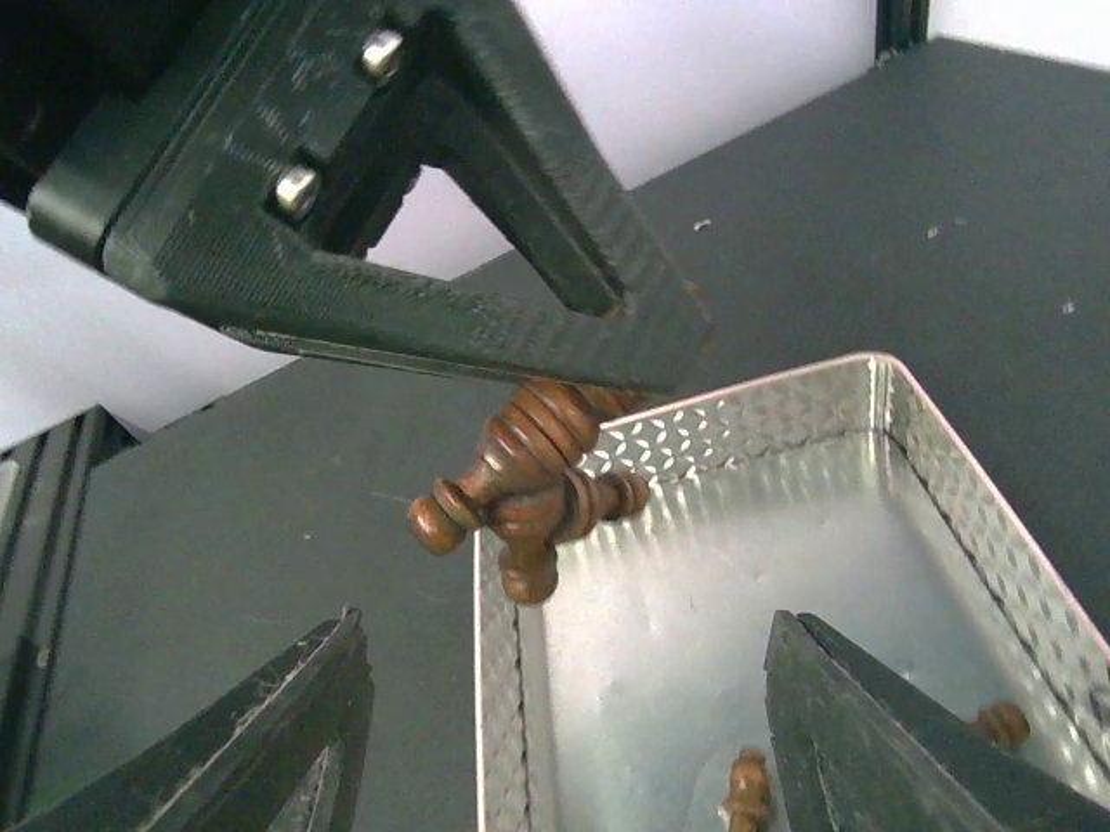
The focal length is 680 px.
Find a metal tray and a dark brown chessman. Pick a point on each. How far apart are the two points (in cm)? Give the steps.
Metal tray: at (819, 489), depth ≈ 27.9 cm
Dark brown chessman: at (526, 489), depth ≈ 11.3 cm
Difference across the image ≈ 11.7 cm
Depth difference = 27.9 − 11.3 = 16.6 cm
Distance = √(difference across the image² + depth difference²) = √(11.7² + 16.6²) = 20.3 cm
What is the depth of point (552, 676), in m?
0.259
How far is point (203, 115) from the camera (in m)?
0.080
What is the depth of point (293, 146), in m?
0.084
